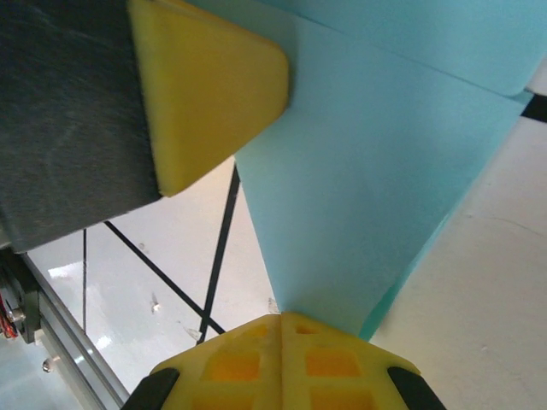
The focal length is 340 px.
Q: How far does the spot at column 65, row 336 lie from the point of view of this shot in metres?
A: 0.248
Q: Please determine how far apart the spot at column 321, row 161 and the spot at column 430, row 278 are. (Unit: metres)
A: 0.036
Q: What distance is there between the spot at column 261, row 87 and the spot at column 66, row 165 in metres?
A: 0.043
